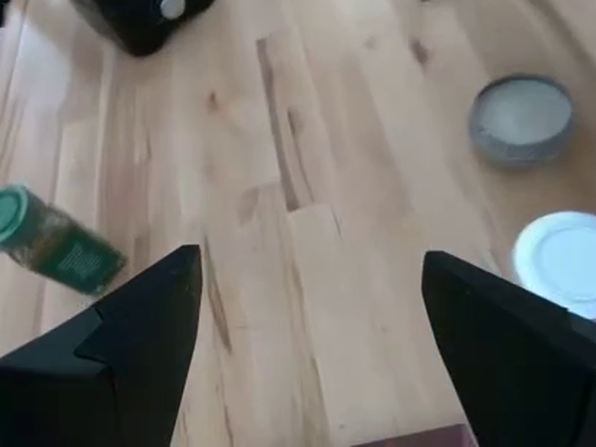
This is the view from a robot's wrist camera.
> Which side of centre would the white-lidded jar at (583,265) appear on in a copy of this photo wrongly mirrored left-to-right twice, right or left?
right
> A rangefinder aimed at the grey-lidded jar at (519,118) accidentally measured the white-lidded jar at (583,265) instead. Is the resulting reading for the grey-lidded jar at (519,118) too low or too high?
too low
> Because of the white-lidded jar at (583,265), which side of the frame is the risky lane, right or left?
right
